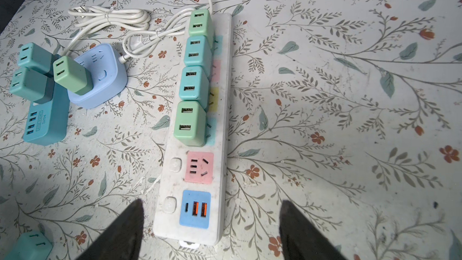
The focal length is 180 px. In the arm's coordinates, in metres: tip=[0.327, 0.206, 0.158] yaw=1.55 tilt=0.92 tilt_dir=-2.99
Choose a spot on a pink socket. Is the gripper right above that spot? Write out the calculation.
Pink socket: pixel (199, 167)
Where the gripper would land: (235, 201)
Gap right in the picture ≈ -0.040 m
Gap up in the picture ≈ 0.035 m
Picture right, in the arm's axes = (cos(yaw), sin(yaw)) = (cos(1.55), sin(1.55)) = (0.021, 1.000)
Picture up, in the arm's axes = (-sin(yaw), cos(yaw)) = (-1.000, 0.021)
Move = gap right × picture right + gap up × picture up = -0.040 × (0.021, 1.000) + 0.035 × (-1.000, 0.021) = (-0.036, -0.039) m
New position = tip + move = (0.327, 0.206) + (-0.036, -0.039) = (0.291, 0.167) m
Length of the move = √((-0.036)² + (-0.039)²) = 0.053 m
Lined up (within 0.02 m)? 0.053 ≥ 0.02, so no
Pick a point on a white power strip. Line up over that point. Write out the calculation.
White power strip: pixel (219, 167)
Where the gripper would land: (235, 201)
Gap right in the picture ≈ -0.015 m
Gap up in the picture ≈ 0.035 m
Picture right, in the arm's axes = (cos(yaw), sin(yaw)) = (cos(1.55), sin(1.55)) = (0.021, 1.000)
Picture up, in the arm's axes = (-sin(yaw), cos(yaw)) = (-1.000, 0.021)
Move = gap right × picture right + gap up × picture up = -0.015 × (0.021, 1.000) + 0.035 × (-1.000, 0.021) = (-0.035, -0.014) m
New position = tip + move = (0.327, 0.206) + (-0.035, -0.014) = (0.292, 0.192) m
Length of the move = √((-0.035)² + (-0.014)²) = 0.038 m
Lined up before moving (within 0.02 m)? 0.038 ≥ 0.02, so no
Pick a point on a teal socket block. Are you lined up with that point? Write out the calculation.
Teal socket block: pixel (45, 125)
Where the gripper would land: (235, 201)
Gap right in the picture ≈ -0.300 m
Gap up in the picture ≈ 0.106 m
Picture right, in the arm's axes = (cos(yaw), sin(yaw)) = (cos(1.55), sin(1.55)) = (0.021, 1.000)
Picture up, in the arm's axes = (-sin(yaw), cos(yaw)) = (-1.000, 0.021)
Move = gap right × picture right + gap up × picture up = -0.300 × (0.021, 1.000) + 0.106 × (-1.000, 0.021) = (-0.112, -0.298) m
New position = tip + move = (0.327, 0.206) + (-0.112, -0.298) = (0.215, -0.092) m
Length of the move = √((-0.112)² + (-0.298)²) = 0.318 m
Lined up (within 0.02 m)? 0.318 ≥ 0.02, so no
